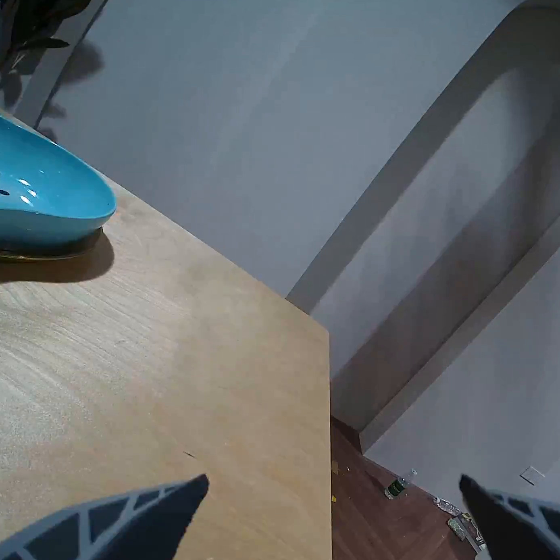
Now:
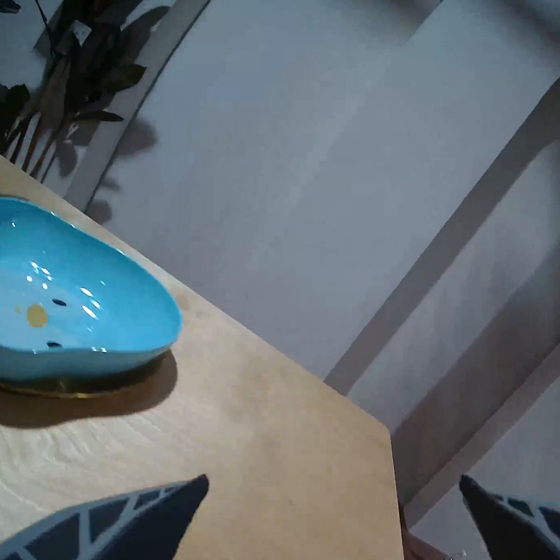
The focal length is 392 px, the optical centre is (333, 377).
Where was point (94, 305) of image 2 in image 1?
[31, 194]
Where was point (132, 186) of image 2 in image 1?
[78, 111]
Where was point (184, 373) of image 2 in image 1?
[121, 256]
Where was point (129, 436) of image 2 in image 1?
[67, 298]
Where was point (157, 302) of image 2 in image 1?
[94, 189]
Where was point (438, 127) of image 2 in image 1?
[393, 49]
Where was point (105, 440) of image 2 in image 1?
[44, 299]
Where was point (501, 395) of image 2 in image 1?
[452, 325]
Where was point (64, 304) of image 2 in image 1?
[6, 193]
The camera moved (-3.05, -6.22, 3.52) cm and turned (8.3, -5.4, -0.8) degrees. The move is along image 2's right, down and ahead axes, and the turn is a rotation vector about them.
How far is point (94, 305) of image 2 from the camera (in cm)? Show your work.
In image 1: (31, 194)
Lens distortion: too large to triangulate
Estimated depth ≈ 35.6 cm
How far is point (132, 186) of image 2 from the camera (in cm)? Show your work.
In image 1: (78, 111)
Lens distortion: too large to triangulate
Estimated depth ≈ 158.7 cm
